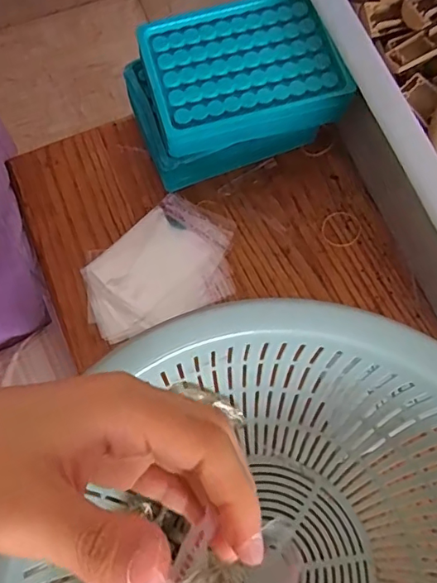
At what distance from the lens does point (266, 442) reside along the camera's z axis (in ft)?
1.155

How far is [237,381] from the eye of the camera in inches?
12.79

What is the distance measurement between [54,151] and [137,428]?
0.322 m

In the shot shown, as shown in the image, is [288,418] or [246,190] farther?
[246,190]

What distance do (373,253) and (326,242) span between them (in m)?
0.036

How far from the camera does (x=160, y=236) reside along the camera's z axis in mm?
396

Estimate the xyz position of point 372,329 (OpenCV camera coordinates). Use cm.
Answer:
(7.7, 1.9, 26.6)

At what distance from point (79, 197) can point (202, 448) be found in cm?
29.4

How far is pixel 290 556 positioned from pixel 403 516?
2.92 inches

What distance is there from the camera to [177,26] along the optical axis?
353mm

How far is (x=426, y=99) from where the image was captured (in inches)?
12.40

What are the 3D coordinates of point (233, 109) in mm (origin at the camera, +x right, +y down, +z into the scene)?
(10, -122, 339)

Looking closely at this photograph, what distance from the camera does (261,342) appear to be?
0.283m

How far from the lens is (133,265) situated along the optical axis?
1.285 ft

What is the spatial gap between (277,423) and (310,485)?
0.149 ft

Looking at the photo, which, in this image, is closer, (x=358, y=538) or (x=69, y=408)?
(x=69, y=408)

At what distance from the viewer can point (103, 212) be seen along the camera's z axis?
1.332ft

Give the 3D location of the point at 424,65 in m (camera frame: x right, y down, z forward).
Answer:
(0.126, -0.138, 0.317)

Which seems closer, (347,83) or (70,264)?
(347,83)

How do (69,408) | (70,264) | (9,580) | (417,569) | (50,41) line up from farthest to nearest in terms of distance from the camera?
1. (50,41)
2. (70,264)
3. (417,569)
4. (9,580)
5. (69,408)

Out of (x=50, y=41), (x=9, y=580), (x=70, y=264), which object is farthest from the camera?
(x=50, y=41)

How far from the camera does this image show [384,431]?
1.070 feet

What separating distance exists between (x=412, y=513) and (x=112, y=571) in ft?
0.810
